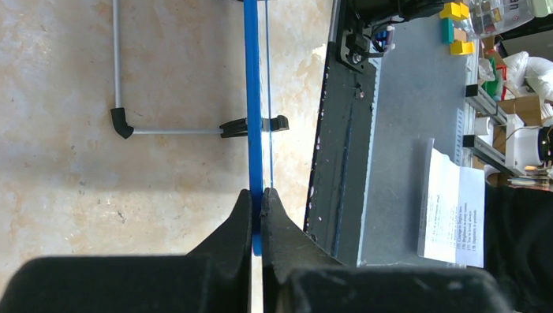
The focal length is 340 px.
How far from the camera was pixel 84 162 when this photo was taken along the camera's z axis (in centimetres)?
25.3

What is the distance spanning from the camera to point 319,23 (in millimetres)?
458

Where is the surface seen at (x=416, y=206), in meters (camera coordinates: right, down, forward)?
(0.257, 0.093, 0.642)

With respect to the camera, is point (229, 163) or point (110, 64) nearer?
point (110, 64)

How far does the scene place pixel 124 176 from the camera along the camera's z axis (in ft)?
0.90

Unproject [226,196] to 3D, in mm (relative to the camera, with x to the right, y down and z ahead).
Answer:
(-52, 41, 346)

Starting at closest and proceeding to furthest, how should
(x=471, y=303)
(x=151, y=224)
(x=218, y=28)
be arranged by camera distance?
(x=471, y=303) < (x=151, y=224) < (x=218, y=28)

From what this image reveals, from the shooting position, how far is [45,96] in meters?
0.23

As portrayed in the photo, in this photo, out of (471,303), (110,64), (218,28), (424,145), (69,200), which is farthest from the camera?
(424,145)

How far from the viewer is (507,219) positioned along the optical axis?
37.26 inches

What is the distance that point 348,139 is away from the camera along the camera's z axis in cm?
49.4

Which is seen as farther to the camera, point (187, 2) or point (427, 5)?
point (427, 5)

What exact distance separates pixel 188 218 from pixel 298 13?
0.28m

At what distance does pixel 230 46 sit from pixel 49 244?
24.2 cm

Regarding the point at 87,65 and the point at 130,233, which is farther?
the point at 130,233

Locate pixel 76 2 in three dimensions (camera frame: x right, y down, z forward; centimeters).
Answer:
(-15.4, -11.8, 25.0)

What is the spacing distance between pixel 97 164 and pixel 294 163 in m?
0.23

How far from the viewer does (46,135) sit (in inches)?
9.27

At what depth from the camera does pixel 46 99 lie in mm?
236

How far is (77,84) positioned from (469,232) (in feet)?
2.55

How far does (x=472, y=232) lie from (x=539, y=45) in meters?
3.38

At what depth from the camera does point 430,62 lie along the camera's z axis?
0.71 metres

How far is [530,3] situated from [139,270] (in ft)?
3.23
